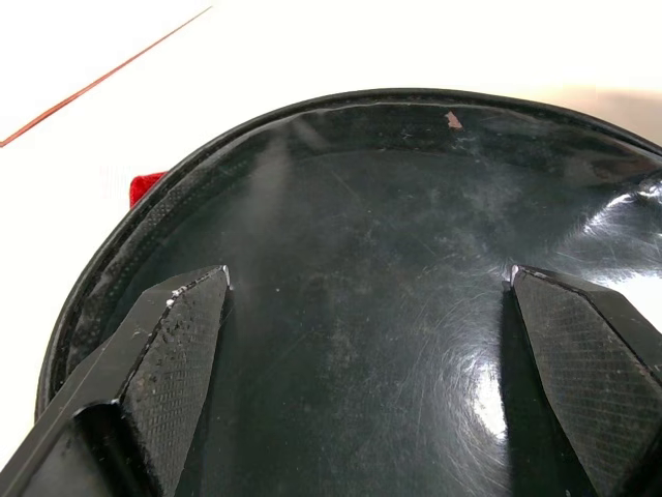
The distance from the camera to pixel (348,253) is 4.5 inches.
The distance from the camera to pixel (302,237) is 4.6 inches.
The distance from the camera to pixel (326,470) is 3.3 inches.
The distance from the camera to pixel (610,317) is 2.6 inches.
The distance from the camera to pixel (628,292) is 4.1 inches.
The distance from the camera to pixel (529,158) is 4.9 inches.
